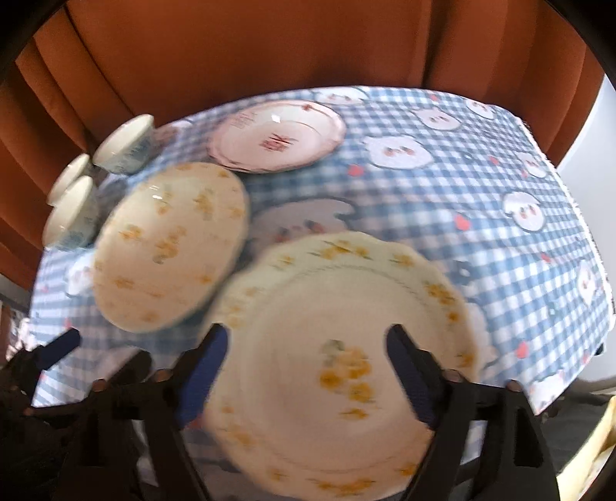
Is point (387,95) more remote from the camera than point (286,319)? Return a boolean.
true
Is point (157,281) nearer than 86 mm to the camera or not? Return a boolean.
false
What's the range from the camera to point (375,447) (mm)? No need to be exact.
136
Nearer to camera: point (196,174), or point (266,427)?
point (266,427)
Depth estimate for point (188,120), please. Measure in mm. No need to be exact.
369
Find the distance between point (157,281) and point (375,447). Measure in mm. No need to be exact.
251
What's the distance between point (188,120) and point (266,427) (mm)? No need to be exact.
513
